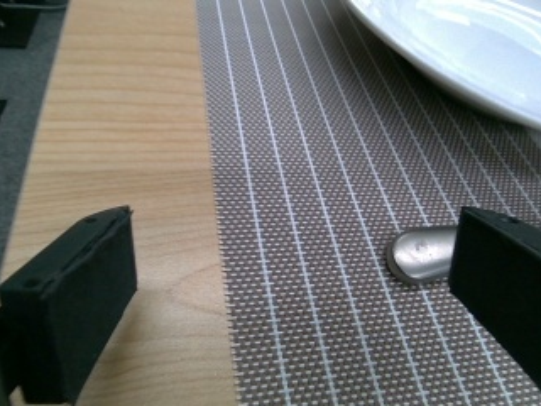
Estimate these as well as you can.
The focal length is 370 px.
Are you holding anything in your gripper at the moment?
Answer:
No, the gripper's fingers are open with nothing held between them.
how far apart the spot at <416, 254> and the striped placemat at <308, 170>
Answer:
49 millimetres.
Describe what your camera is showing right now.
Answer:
A wooden table with a striped woven placemat, on which lie part of a white dish and the rounded end of a metal object, with two black gripper fingers at the sides.
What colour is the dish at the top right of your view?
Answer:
White
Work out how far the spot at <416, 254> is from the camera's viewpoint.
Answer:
122 millimetres.
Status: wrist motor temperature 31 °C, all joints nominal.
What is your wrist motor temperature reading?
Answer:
31 °C
